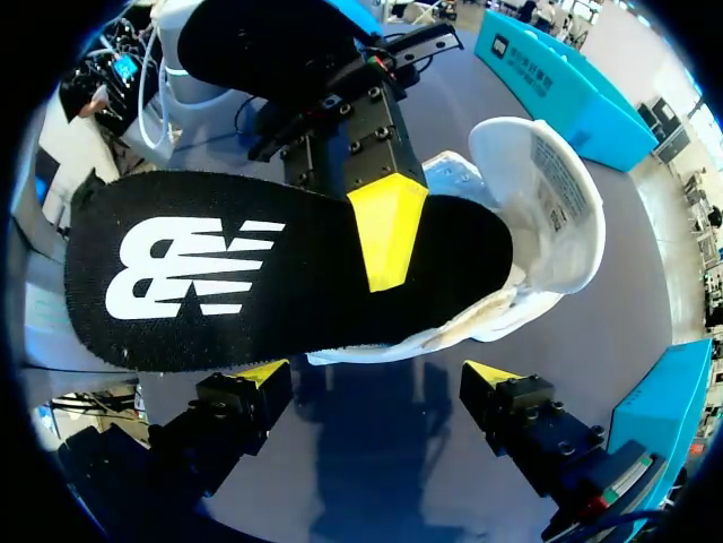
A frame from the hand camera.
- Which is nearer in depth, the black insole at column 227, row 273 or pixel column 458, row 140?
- The black insole at column 227, row 273
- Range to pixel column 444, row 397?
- 18.5 cm
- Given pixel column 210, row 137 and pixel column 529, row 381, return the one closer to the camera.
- Pixel column 529, row 381
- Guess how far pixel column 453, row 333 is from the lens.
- 10.5 cm
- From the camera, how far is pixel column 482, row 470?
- 16.4 cm
